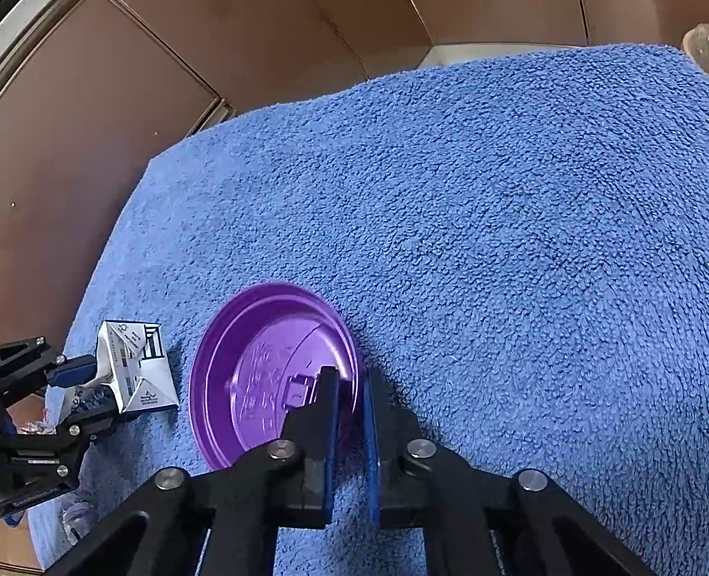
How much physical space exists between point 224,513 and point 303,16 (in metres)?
0.77

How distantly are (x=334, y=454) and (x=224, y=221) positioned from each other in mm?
190

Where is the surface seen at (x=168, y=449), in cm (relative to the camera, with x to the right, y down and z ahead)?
(-10.7, 9.4, 17.4)

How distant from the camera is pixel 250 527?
53mm

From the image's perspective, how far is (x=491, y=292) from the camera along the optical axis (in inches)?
4.76

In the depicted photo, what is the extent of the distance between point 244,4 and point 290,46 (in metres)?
0.13

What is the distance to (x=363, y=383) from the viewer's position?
117mm

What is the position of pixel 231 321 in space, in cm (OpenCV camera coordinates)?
(-5.4, 1.5, 15.4)

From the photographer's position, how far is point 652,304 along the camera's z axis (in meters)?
0.09

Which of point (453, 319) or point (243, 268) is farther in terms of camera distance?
point (243, 268)

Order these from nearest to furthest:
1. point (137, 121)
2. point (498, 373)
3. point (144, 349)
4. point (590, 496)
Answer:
point (590, 496), point (498, 373), point (144, 349), point (137, 121)

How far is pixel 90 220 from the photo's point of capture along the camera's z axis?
0.42m

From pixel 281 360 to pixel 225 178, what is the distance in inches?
6.87

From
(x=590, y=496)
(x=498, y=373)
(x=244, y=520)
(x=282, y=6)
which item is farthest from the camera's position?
(x=282, y=6)

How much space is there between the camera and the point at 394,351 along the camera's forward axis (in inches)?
5.18

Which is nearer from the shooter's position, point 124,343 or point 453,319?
point 453,319

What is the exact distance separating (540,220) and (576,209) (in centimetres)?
1.5

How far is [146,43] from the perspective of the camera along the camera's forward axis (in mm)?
382

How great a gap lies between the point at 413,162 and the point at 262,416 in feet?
0.44

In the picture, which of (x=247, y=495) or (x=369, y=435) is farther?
(x=369, y=435)

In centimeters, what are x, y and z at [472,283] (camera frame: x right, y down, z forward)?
(4.3, -0.1, 12.6)

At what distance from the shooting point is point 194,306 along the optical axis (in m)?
0.21

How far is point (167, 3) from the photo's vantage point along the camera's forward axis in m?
0.37
